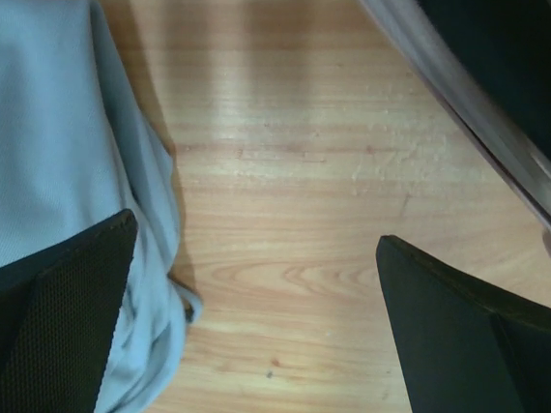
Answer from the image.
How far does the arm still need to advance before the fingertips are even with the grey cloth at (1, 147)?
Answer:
Close to 2.8cm.
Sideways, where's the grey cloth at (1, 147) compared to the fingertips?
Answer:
Roughly 9.7cm left for the grey cloth at (1, 147).
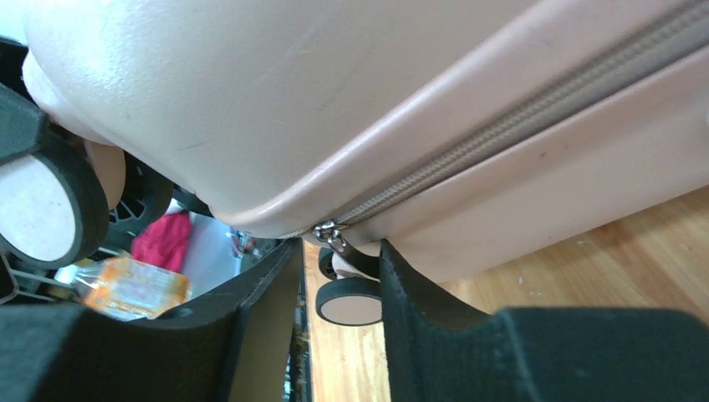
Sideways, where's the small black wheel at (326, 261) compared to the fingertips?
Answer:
Roughly 0.5cm left for the small black wheel at (326, 261).
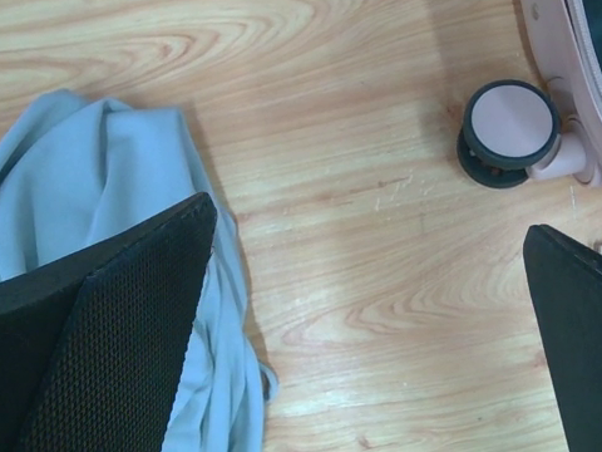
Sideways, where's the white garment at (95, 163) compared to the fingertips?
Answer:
Roughly 15.5cm left for the white garment.
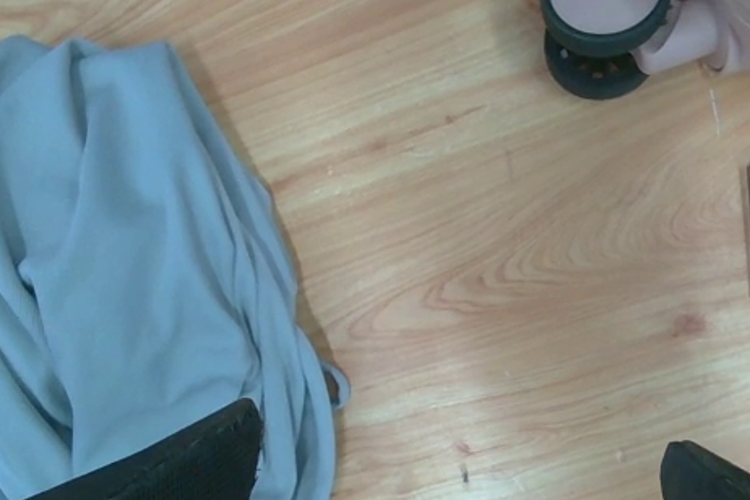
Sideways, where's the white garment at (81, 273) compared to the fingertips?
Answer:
Roughly 16.1cm left for the white garment.
